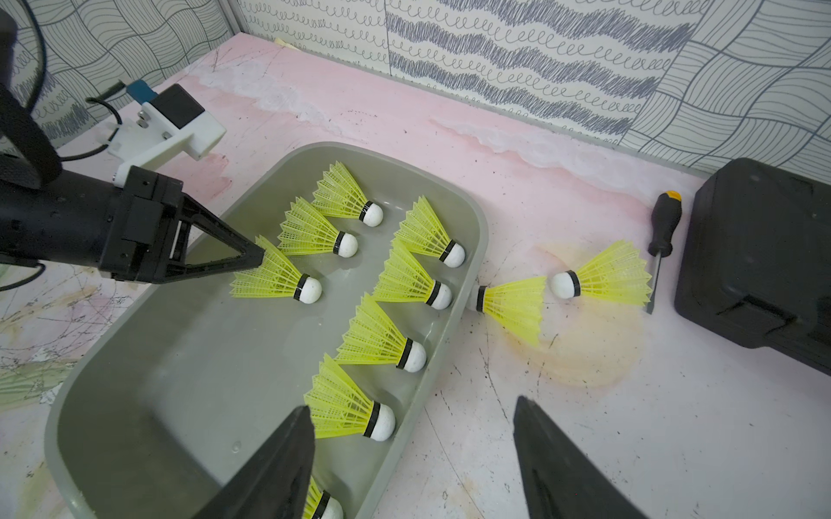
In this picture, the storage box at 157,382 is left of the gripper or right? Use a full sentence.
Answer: From the hand's current position, the storage box at 157,382 is to the left.
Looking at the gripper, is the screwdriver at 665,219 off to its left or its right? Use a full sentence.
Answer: Aligning the TCP with the screwdriver at 665,219 requires a shift to the right.
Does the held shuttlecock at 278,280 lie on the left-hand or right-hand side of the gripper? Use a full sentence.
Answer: In this image, the held shuttlecock at 278,280 sits on the gripper's left.
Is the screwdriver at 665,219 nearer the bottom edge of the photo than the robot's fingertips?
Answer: No.
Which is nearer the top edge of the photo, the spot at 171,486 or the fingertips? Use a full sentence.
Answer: The fingertips are closer to the top edge than the spot at 171,486.
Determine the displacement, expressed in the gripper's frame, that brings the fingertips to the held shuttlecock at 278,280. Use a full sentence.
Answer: The hand-frame displacement from the fingertips to the held shuttlecock at 278,280 is 134 mm to the left, 64 mm down and 185 mm forward.
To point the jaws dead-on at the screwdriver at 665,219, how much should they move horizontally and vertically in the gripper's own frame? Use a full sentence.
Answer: The in-plane displacement from the gripper axis to the screwdriver at 665,219 amounts to 291 mm to the right and 29 mm down.
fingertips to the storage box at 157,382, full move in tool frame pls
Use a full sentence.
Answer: Measured from the fingertips in the gripper frame, the storage box at 157,382 lies 243 mm to the left, 137 mm down and 131 mm forward.
